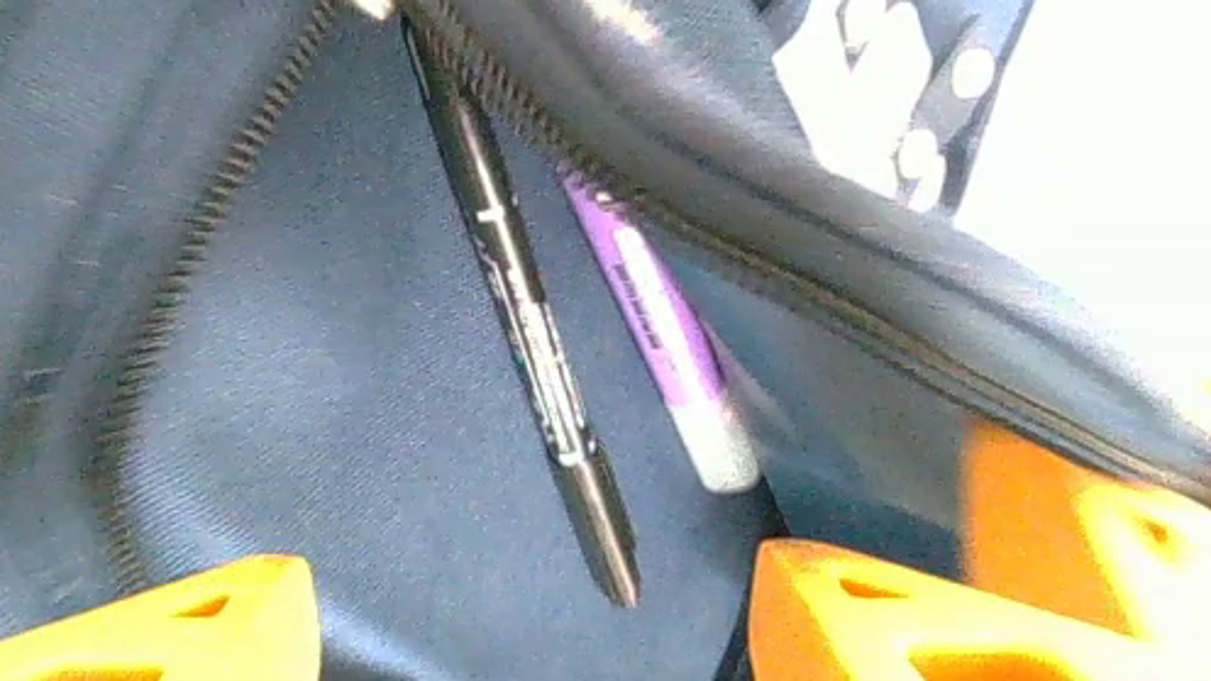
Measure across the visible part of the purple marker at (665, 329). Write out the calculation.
True size ~ 1.3 cm
Opposite edges: (638, 342), (693, 317)
Size in pixels = sqrt((693 - 638)**2 + (342 - 317)**2) = 60 px
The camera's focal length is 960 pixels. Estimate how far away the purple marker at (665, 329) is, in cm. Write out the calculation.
Distance from the camera = focal length * true size / size in pixels = 960 * 1.3 / 60 = 20.8 cm
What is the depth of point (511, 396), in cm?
18.6
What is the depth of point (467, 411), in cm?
17.9
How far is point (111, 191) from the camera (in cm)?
12.5
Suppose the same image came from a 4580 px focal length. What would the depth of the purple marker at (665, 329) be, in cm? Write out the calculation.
Distance from the camera = focal length * true size / size in pixels = 4580 * 1.3 / 60 = 99.2 cm
